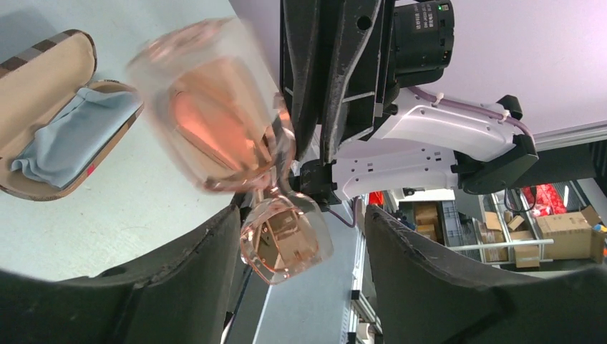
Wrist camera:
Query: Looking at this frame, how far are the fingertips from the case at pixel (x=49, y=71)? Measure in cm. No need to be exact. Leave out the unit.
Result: 28
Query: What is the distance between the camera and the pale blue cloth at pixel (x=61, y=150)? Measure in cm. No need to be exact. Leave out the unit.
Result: 28
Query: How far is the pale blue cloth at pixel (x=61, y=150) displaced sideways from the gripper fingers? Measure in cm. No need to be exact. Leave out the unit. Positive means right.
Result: -22
